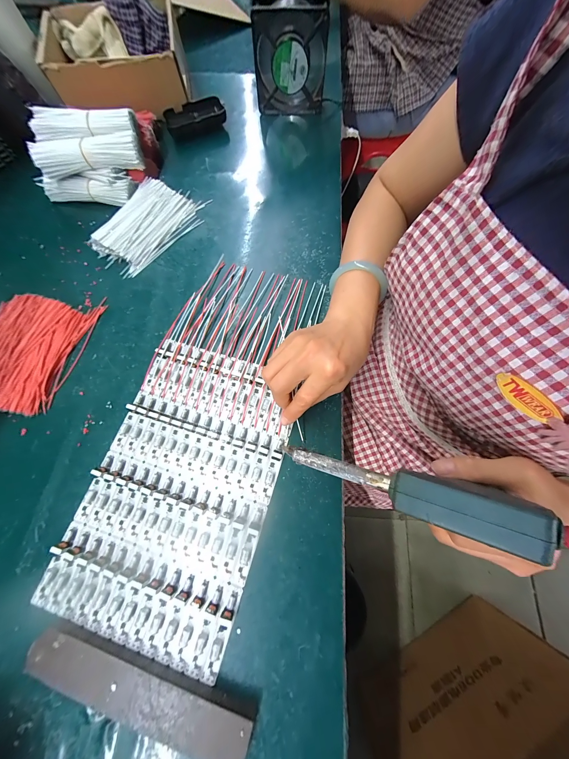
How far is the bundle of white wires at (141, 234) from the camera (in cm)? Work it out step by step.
Edge pixels: (196, 202), (125, 276)
Physical size: about 16.0 cm
Size in pixels = sqrt((196 - 125)^2 + (276 - 202)^2) = 103 px
Focal length: about 250 px
Depth = focal length * physical size / size in pixels = 250 * 16.0 / 103 = 38.8 cm
